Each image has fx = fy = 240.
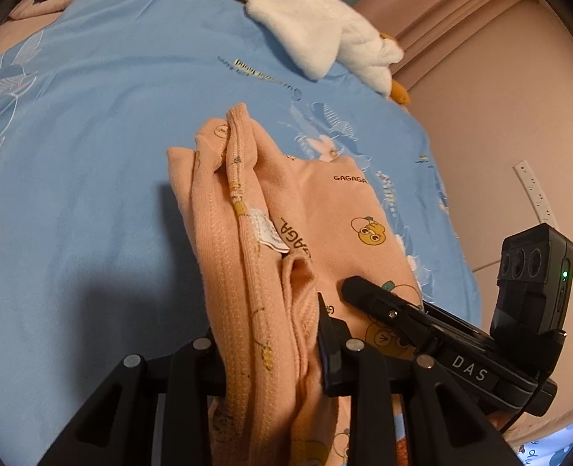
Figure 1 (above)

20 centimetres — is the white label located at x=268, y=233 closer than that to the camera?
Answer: yes
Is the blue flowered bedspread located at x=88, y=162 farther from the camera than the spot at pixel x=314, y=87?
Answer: no
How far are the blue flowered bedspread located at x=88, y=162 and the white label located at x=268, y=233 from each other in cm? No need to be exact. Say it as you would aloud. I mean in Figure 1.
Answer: seventeen centimetres
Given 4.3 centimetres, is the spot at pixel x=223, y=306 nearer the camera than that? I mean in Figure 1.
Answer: no
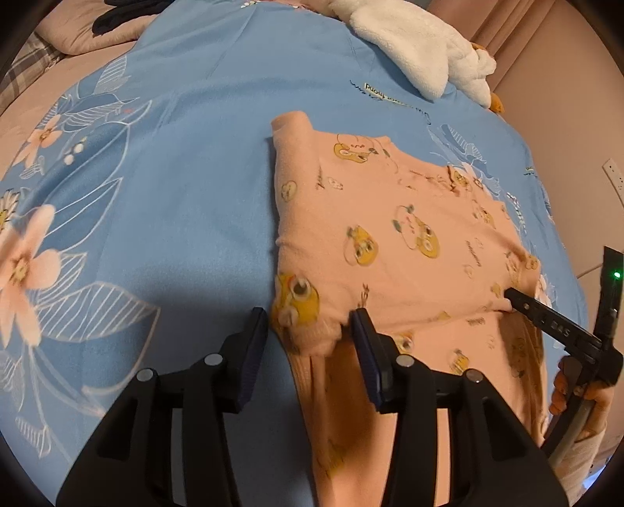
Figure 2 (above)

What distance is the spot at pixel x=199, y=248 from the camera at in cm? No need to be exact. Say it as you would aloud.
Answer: thirteen centimetres
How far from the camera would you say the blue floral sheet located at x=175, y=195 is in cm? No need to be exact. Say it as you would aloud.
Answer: thirteen centimetres
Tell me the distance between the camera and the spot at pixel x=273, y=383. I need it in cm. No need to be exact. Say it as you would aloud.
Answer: eleven centimetres
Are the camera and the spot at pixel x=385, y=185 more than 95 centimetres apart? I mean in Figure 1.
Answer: no
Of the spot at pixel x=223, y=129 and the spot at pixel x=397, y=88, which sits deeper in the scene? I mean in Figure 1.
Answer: the spot at pixel x=397, y=88
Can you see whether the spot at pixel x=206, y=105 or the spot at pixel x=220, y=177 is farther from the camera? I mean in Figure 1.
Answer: the spot at pixel x=206, y=105
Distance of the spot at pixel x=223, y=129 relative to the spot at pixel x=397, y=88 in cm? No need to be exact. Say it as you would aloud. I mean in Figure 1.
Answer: ninety-one centimetres
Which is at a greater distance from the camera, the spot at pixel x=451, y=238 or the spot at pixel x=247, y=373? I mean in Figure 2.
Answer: the spot at pixel x=451, y=238
